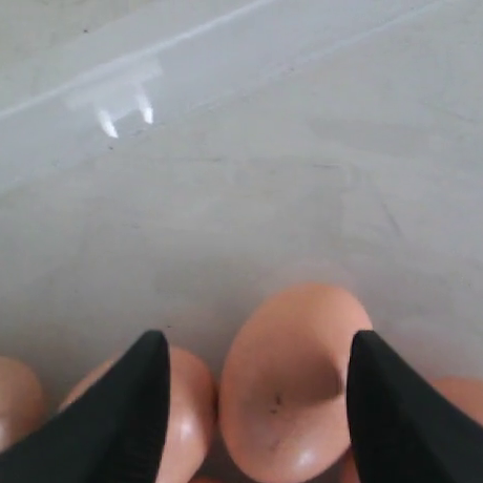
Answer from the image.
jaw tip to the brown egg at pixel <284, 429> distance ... 2.1 centimetres
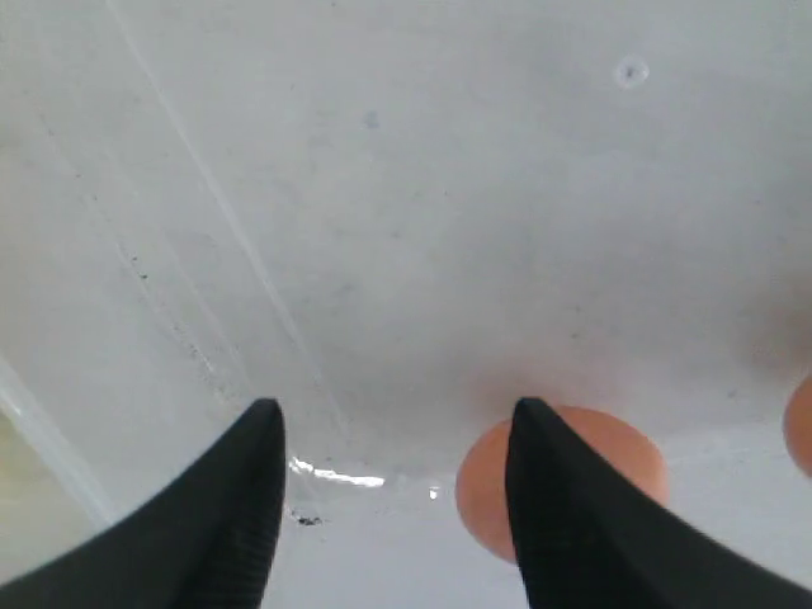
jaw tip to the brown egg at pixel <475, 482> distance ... 6.6 centimetres
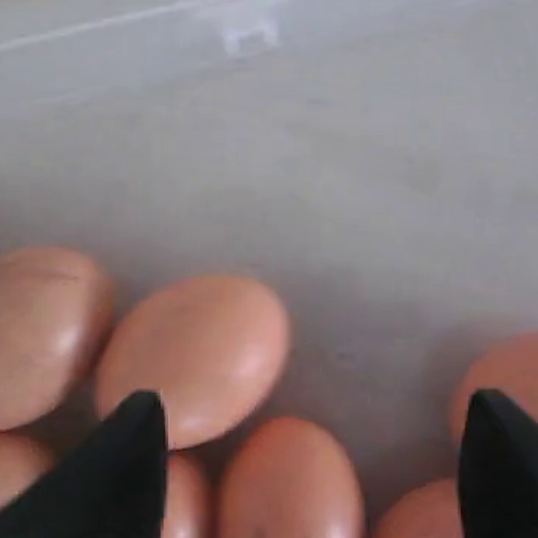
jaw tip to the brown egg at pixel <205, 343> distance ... 8.2 centimetres
